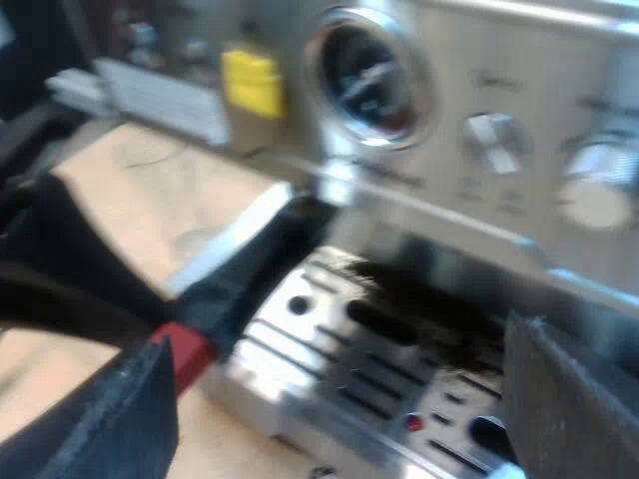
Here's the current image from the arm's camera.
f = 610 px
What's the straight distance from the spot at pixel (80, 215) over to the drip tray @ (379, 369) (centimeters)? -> About 21.8 centimeters.
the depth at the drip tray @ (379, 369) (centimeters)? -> About 38.9 centimeters.
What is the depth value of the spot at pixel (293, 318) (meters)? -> About 0.426 meters.
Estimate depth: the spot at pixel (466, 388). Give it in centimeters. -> About 37.1 centimeters.
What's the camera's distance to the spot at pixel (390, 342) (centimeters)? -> About 40.2 centimeters.
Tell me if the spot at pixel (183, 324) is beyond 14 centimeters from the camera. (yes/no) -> Yes.
